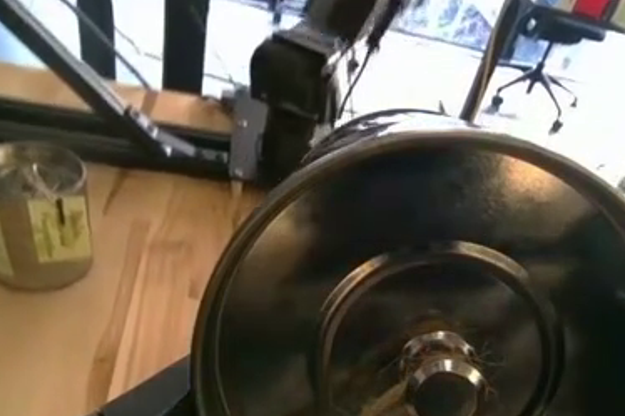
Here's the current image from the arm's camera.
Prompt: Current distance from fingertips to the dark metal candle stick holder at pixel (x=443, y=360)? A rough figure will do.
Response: About 0.03 m.

